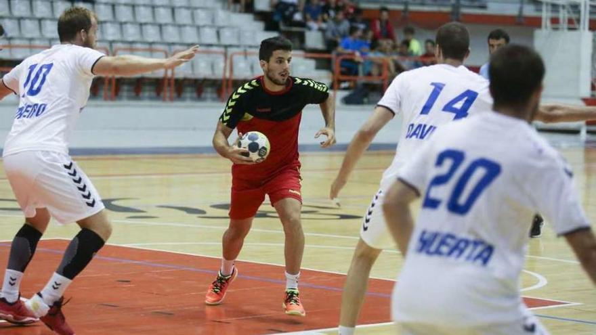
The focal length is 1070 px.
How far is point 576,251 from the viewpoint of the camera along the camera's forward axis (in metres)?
3.28

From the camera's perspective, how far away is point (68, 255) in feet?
20.2

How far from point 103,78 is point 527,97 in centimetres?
2173

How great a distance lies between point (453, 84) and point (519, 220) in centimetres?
240

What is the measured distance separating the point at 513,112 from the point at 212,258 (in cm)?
639

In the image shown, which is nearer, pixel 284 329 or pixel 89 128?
pixel 284 329

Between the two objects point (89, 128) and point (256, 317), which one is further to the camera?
point (89, 128)

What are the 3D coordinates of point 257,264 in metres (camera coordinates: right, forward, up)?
(-0.35, 9.27, -0.84)

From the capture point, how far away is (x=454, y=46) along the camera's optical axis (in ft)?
18.7

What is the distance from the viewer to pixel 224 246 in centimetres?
764

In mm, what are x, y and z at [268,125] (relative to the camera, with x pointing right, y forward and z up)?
(-205, 7461, 292)

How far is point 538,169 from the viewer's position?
328cm

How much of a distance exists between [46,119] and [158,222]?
579cm

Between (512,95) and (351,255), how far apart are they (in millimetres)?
6653

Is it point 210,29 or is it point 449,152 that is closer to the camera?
point 449,152

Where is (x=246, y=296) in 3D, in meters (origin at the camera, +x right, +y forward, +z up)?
(-0.38, 7.79, -0.93)

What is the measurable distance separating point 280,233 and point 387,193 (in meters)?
7.74

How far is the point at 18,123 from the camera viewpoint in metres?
6.29

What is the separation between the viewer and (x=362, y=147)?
17.7 ft

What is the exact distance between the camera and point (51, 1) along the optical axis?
24.7 meters

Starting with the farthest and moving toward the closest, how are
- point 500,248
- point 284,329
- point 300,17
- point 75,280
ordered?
point 300,17
point 75,280
point 284,329
point 500,248

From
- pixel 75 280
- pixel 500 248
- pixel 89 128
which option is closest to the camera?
pixel 500 248

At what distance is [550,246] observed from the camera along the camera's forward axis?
35.4 feet
